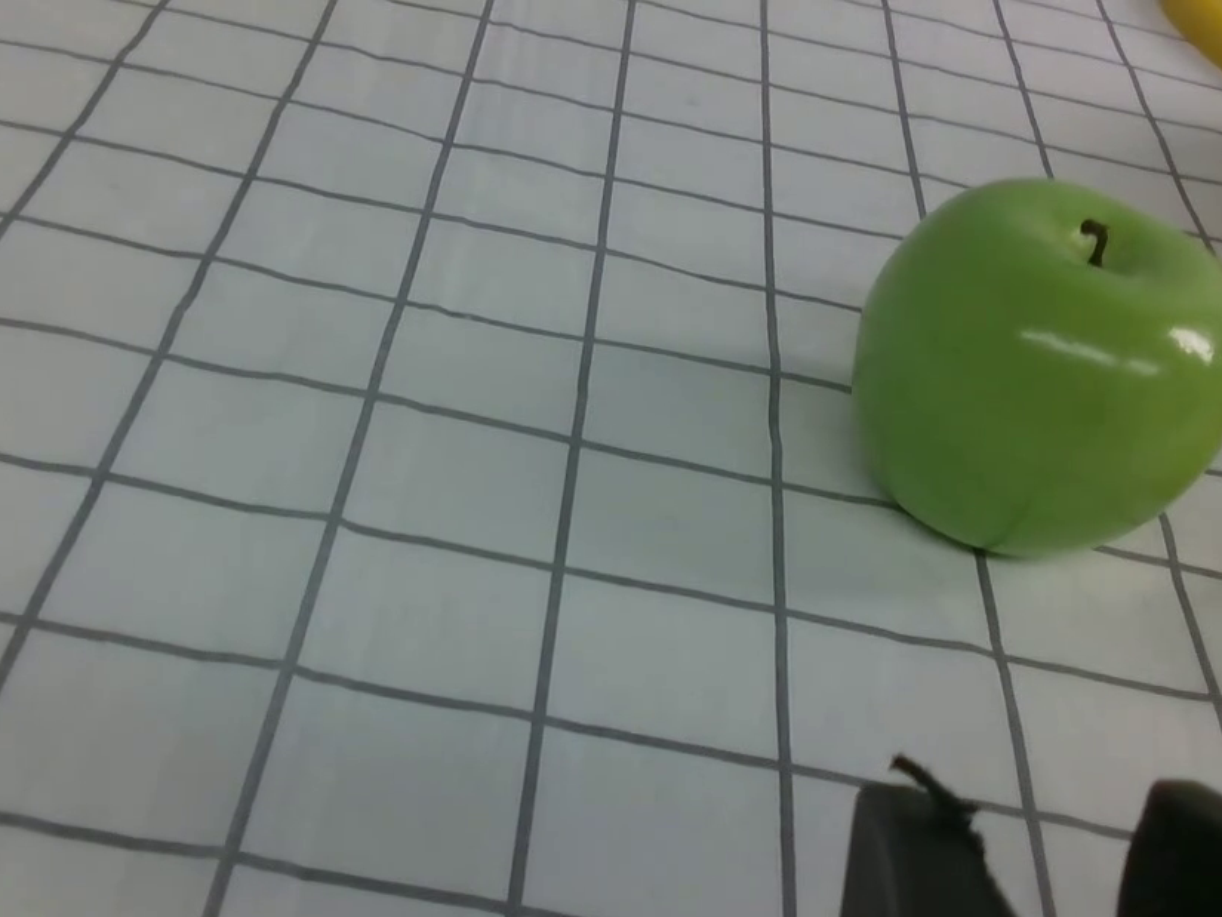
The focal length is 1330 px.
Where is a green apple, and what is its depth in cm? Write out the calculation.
Position in the image: (1049, 344)
Edge pixels: (869, 293), (1215, 453)
Size in the image = √((1215 - 869)² + (453 - 293)²) = 381 px
Physical size ≈ 7.6 cm
Distance from the camera = focal length · physical size / size in the image = 1330 · 7.6 / 381 = 26.5 cm
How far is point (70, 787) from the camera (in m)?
0.222
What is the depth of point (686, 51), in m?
0.448
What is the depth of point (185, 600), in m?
0.252
